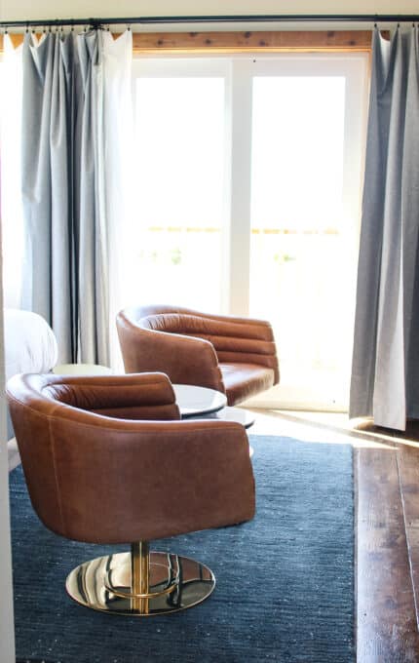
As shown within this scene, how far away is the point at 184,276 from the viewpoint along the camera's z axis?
17.1 feet

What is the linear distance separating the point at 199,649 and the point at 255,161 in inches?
126

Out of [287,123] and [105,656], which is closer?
[105,656]

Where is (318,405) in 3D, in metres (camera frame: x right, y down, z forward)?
(0.68, 0.46, 4.92)

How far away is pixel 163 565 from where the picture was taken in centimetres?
269

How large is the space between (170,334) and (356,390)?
1398 mm

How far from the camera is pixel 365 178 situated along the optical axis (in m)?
4.43

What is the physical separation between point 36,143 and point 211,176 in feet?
3.53

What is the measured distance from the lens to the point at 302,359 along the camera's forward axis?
526 centimetres

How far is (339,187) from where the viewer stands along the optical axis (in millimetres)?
4762

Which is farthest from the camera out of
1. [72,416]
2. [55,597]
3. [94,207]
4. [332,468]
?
[94,207]

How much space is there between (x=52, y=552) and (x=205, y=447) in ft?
3.22

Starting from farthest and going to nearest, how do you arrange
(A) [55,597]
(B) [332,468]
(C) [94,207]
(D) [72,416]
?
(C) [94,207]
(B) [332,468]
(A) [55,597]
(D) [72,416]

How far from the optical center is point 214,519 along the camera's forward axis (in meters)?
2.23

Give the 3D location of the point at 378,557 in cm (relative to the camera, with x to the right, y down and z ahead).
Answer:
(62, 83, 291)

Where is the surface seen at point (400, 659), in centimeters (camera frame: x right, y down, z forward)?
(54, 92, 223)

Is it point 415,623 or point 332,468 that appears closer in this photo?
point 415,623

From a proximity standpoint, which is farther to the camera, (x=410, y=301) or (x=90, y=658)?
(x=410, y=301)

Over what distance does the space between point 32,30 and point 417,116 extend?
2292 millimetres

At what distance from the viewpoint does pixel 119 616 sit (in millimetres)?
2406

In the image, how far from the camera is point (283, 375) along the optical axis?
16.6ft

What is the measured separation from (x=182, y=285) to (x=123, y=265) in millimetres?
546

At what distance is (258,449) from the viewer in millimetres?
4051
